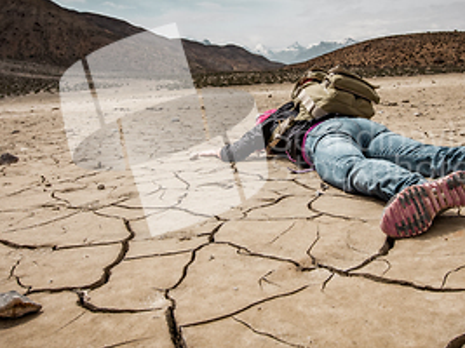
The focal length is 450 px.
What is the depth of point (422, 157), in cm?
146.8
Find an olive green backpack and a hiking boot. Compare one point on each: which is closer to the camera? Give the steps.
Olive green backpack: at (335, 94), depth ≈ 165.5 cm
Hiking boot: at (425, 204), depth ≈ 111.3 cm
Depths: 111.3 < 165.5
Closer: hiking boot
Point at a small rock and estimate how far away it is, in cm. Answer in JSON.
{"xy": [13, 305], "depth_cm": 91.9}
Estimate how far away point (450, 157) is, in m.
1.454
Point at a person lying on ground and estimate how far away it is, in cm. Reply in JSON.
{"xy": [418, 164], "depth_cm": 147.0}
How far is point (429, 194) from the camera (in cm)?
111.2
